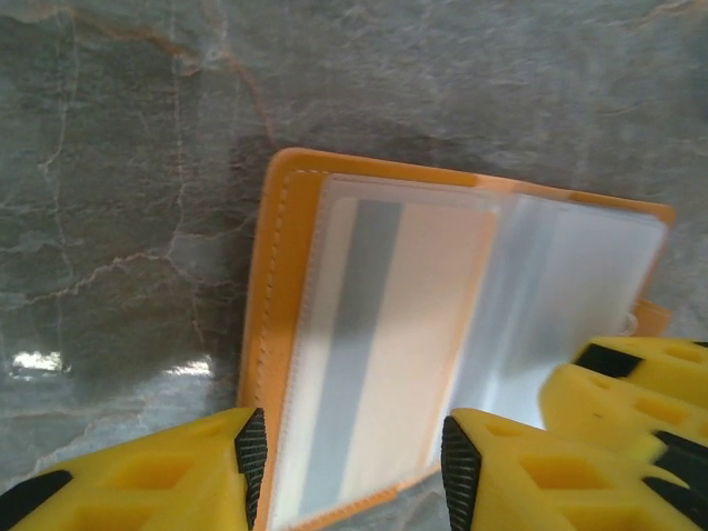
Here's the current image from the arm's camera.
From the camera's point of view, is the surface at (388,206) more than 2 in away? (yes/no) yes
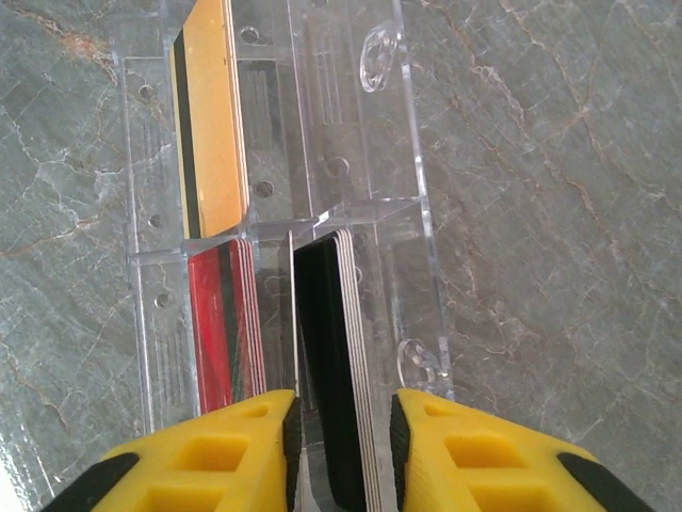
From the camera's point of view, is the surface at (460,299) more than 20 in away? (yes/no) no
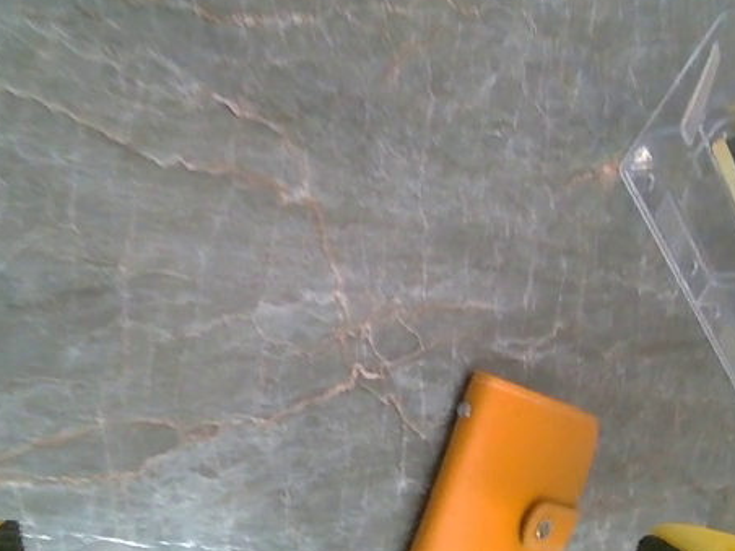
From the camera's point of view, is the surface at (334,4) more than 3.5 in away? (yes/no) yes
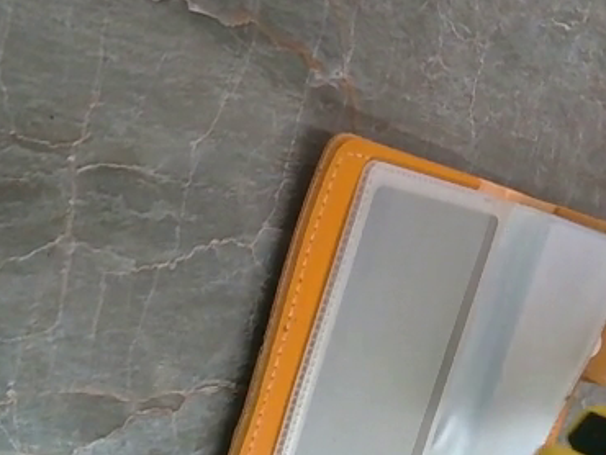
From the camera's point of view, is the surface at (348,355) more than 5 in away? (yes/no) yes
